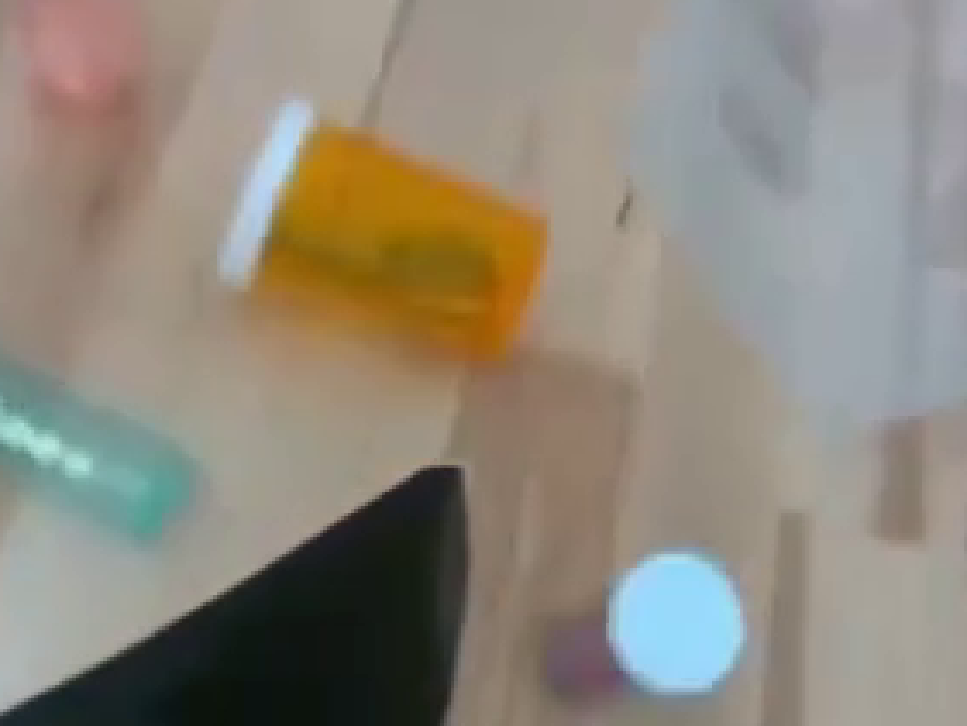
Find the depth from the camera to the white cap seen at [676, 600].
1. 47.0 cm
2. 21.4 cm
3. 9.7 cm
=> 2
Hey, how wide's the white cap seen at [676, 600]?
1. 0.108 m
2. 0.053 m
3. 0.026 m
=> 3
